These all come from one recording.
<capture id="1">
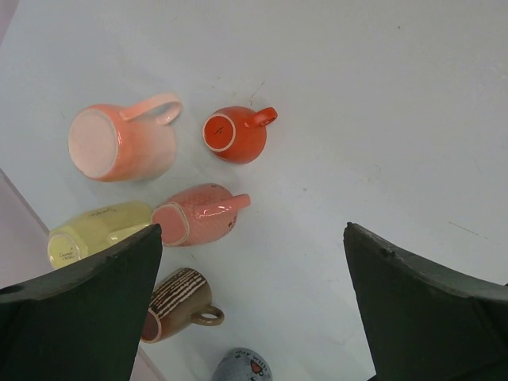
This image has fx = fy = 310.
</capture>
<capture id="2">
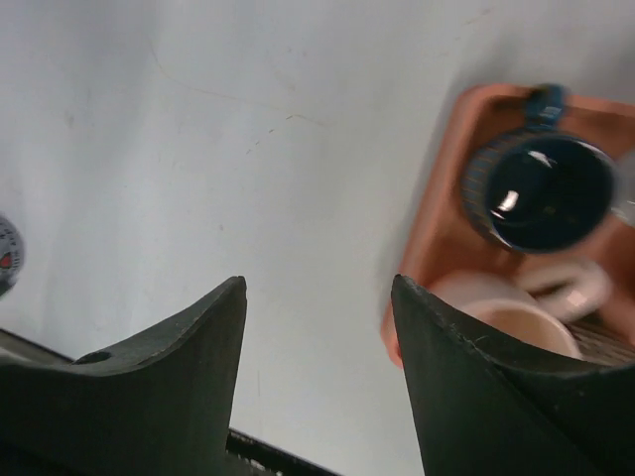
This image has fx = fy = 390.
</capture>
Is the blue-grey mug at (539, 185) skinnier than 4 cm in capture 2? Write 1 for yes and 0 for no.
0

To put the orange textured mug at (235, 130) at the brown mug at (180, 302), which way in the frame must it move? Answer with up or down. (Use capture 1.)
down

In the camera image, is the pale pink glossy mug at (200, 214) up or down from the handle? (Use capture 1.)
down

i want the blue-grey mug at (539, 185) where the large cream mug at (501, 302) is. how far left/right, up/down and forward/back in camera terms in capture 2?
left: 5.4 cm, down: 7.5 cm, back: 5.6 cm

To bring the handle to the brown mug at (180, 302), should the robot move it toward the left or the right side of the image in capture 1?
left

